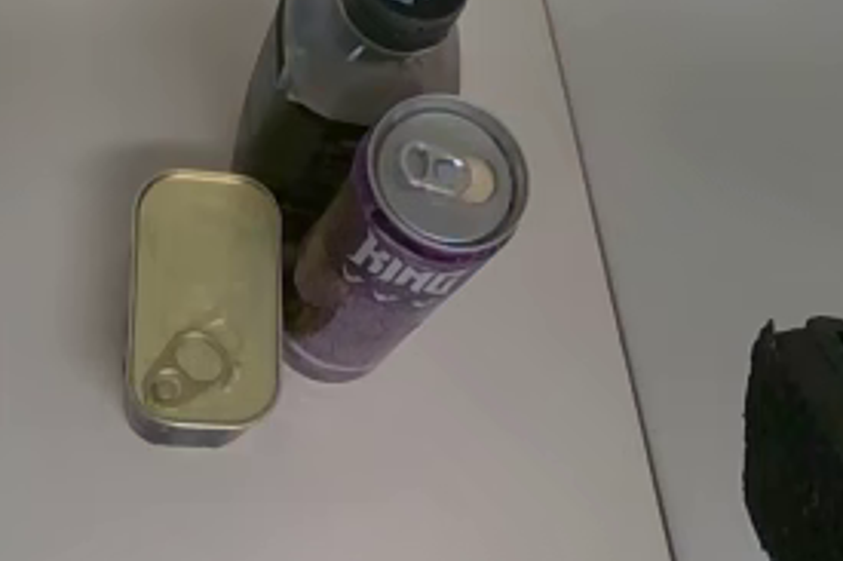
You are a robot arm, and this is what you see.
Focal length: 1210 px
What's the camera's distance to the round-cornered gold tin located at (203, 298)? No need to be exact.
Looking through the camera, the round-cornered gold tin located at (203, 298) is about 0.45 m away.
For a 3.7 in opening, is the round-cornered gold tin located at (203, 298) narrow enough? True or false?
true
